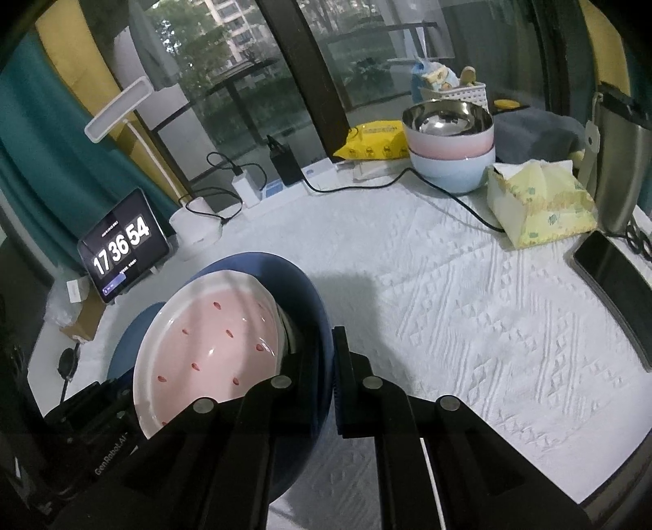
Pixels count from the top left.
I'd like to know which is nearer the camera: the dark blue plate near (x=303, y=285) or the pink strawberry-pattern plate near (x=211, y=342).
The dark blue plate.
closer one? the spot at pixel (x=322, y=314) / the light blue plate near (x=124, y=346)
The spot at pixel (x=322, y=314).
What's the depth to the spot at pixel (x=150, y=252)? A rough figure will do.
Roughly 46 centimeters.
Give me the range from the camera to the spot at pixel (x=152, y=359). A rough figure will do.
Roughly 14 centimeters.
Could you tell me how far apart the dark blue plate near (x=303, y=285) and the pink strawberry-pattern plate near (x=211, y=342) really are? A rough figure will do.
Roughly 10 centimeters.
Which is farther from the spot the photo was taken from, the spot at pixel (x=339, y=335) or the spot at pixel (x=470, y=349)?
The spot at pixel (x=470, y=349).
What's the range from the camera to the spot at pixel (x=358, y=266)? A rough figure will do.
Roughly 28 centimeters.
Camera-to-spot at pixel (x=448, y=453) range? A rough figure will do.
Roughly 5 centimeters.
